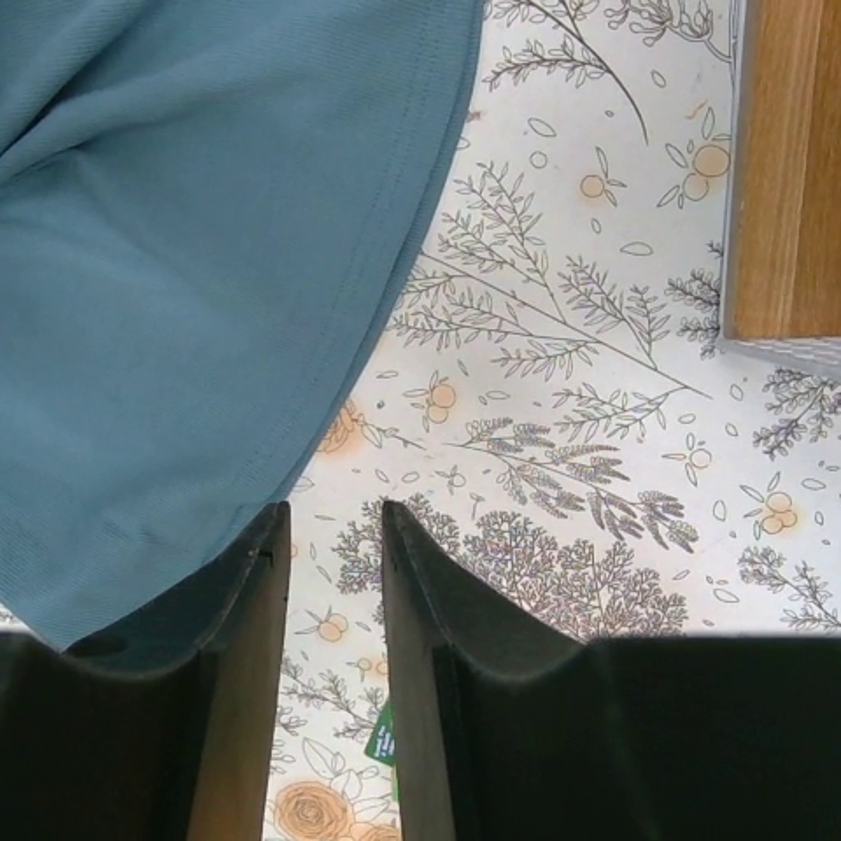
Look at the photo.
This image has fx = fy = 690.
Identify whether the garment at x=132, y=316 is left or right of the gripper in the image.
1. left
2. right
1. left

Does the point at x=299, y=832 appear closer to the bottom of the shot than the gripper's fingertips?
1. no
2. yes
2. yes

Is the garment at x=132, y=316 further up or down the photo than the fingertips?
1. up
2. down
1. up

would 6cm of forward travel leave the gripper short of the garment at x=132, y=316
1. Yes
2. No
1. Yes

